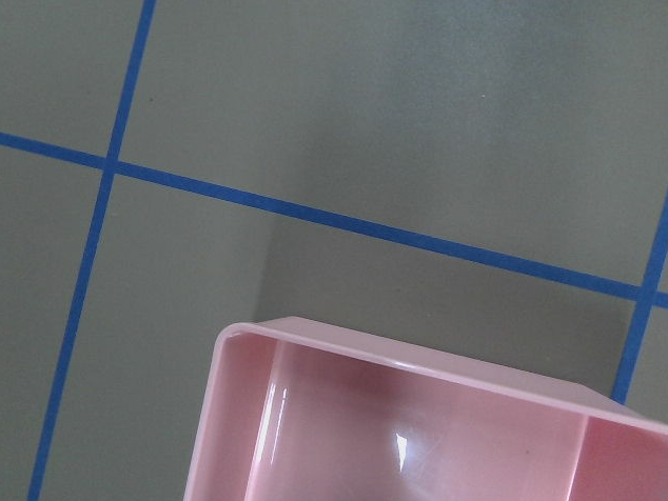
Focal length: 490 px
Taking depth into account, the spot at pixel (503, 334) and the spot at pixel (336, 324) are 4.7 in apart.
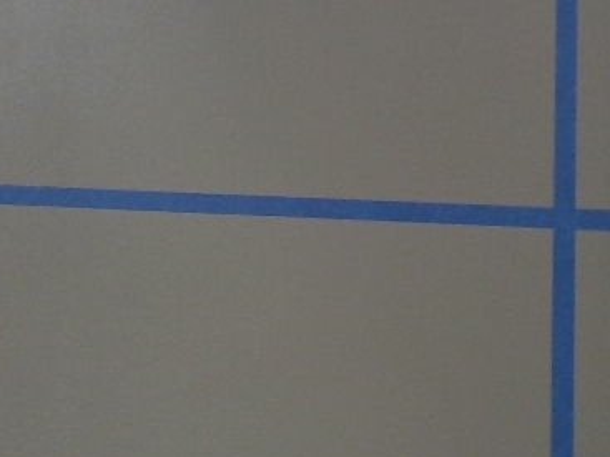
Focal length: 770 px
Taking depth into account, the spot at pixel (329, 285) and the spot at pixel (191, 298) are 2.5 in apart.
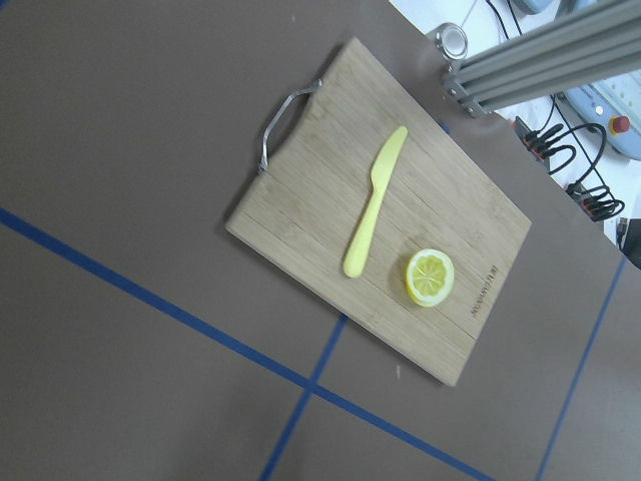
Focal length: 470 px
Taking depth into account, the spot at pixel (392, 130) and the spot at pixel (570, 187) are 15.6 in apart.
